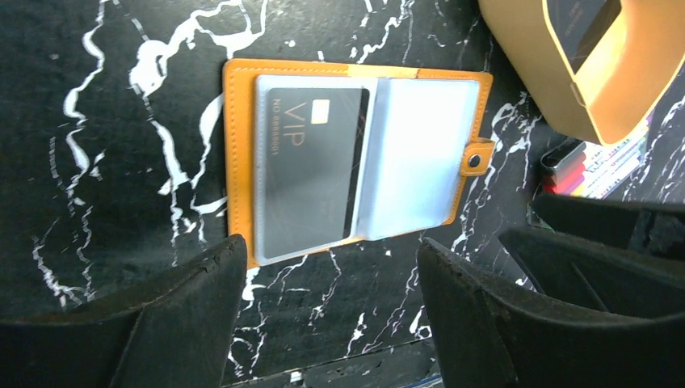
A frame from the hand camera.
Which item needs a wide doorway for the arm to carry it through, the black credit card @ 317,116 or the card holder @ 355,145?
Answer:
the card holder
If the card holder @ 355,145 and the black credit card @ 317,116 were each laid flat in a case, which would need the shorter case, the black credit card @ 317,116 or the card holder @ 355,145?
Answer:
the black credit card
